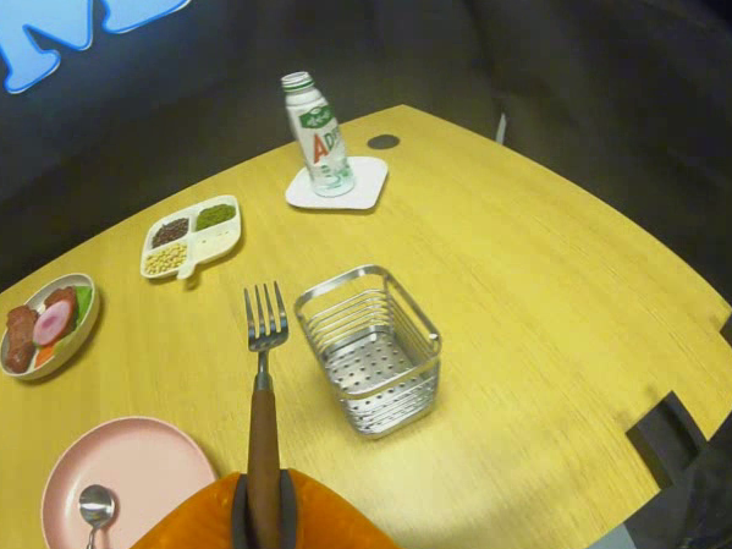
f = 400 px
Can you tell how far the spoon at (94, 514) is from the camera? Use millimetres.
219 mm
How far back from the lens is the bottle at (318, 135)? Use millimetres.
458 mm
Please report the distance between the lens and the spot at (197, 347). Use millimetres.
371 mm
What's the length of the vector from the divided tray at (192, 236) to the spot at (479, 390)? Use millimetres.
426 mm
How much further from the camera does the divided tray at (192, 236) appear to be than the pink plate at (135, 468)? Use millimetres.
251 mm
